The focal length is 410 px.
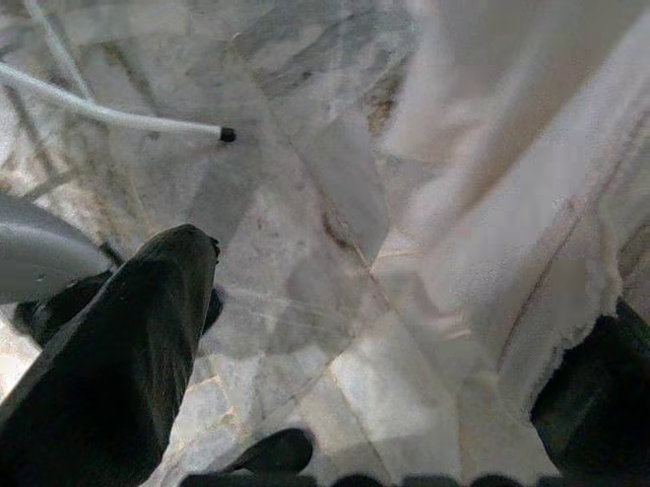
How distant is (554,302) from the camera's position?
2.62 inches

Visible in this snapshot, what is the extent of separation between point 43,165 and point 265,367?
0.587 metres

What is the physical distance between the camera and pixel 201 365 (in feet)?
2.231

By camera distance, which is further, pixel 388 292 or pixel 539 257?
pixel 388 292

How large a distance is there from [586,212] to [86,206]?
85.9 centimetres

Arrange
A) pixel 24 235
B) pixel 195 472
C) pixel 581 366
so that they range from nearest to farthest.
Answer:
pixel 581 366 → pixel 24 235 → pixel 195 472

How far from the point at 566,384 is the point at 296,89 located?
0.873m

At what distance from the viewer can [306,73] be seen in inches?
34.66

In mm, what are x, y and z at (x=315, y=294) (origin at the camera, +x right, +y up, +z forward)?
(-17, -98, 721)

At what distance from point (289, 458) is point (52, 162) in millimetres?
703

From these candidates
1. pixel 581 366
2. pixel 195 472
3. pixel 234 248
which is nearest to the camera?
pixel 581 366

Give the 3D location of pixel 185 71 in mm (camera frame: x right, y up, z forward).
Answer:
(-298, 357, 876)

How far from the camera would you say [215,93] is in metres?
0.856

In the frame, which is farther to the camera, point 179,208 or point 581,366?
point 179,208

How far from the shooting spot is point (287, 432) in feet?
2.099

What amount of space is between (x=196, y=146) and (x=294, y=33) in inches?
13.66

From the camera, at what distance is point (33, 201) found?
0.772m

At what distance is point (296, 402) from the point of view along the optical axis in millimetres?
662

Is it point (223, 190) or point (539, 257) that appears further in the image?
point (223, 190)

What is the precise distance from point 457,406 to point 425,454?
9.0cm

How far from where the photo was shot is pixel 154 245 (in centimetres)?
8.2

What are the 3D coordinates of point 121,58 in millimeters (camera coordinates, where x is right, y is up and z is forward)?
(-440, 390, 885)

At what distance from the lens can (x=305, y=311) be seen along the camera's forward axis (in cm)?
71.1
